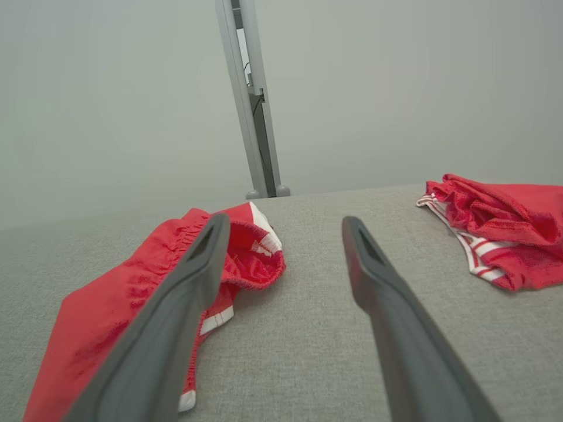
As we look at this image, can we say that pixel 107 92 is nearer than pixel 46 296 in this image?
No

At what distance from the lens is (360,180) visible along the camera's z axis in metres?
0.782

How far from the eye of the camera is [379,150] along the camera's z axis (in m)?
0.737

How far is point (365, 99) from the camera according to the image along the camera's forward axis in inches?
26.85

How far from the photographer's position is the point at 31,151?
78.7 cm

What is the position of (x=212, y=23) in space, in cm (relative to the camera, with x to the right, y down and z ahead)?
(-15.2, -41.4, 62.4)

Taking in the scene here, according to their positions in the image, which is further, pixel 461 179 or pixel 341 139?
pixel 341 139

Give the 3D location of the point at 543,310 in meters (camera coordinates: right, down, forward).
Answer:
(0.196, 0.075, 0.202)

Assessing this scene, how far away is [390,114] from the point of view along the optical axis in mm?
694

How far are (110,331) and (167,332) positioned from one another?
15.0 centimetres

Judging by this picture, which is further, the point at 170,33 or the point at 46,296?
the point at 170,33

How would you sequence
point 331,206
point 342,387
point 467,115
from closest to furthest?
point 342,387 → point 331,206 → point 467,115

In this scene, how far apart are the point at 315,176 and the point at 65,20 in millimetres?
691

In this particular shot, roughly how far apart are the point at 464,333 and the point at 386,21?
25.58 inches

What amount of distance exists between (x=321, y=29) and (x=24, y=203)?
3.198 ft

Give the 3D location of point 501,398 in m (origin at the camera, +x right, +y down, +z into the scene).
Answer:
(0.129, 0.110, 0.159)

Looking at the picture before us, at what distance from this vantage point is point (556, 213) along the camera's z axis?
0.756ft

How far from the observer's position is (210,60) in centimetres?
65.9

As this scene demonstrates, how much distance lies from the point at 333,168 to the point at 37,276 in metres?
0.640

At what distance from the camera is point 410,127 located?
70.3 centimetres

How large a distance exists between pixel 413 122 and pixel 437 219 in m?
0.459

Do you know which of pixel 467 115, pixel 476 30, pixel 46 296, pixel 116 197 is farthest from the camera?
pixel 116 197

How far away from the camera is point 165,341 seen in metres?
0.063
